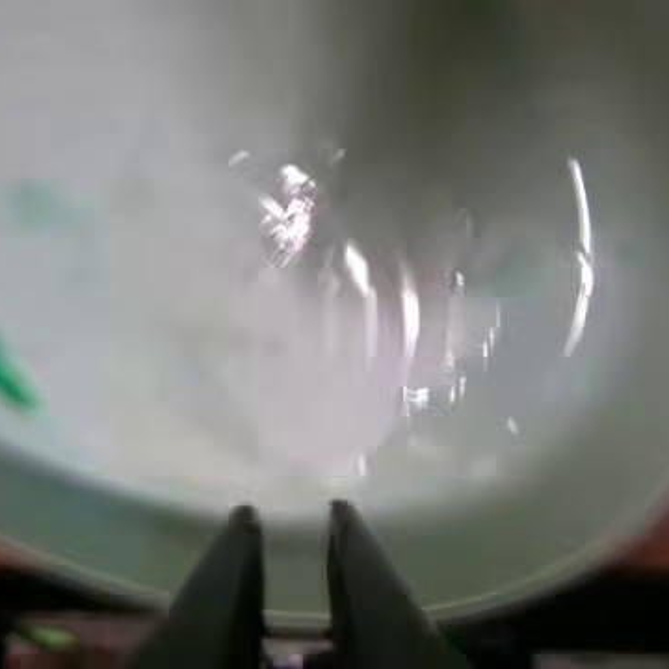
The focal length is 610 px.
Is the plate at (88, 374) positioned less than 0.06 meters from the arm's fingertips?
no
